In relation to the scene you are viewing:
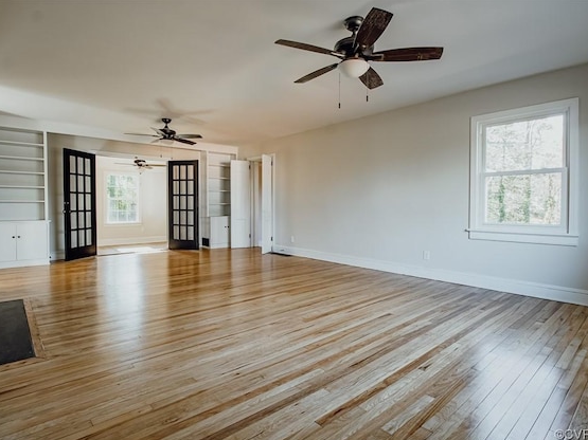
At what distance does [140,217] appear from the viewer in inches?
391

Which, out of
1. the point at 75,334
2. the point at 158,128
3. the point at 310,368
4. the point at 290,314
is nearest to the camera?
the point at 310,368

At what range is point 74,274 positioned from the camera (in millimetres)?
5198

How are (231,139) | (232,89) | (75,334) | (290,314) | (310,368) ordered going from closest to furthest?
1. (310,368)
2. (75,334)
3. (290,314)
4. (232,89)
5. (231,139)

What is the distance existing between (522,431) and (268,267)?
4628mm

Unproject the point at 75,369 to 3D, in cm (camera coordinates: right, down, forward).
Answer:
(-149, 102, 218)

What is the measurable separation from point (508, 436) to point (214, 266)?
5.13 metres

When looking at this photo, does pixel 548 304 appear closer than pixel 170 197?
Yes

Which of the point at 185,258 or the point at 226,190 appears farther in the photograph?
the point at 226,190

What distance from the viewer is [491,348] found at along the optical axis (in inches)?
105

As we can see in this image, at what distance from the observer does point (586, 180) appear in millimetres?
3851

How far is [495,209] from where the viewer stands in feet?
15.1

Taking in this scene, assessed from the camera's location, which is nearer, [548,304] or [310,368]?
[310,368]

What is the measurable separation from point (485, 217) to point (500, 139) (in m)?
1.06

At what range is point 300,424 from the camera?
1678mm

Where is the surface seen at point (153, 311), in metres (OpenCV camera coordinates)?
(-1.49, 0.97, 3.42)

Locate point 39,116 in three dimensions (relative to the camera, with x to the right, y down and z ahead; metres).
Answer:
(-4.64, -1.88, 5.85)

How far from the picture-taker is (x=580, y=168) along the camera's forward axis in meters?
3.88

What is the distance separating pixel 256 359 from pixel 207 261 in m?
4.42

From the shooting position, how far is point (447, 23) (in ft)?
9.83

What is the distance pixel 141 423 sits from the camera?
165 cm

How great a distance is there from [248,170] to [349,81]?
4.88m

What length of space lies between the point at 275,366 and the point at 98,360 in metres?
1.29
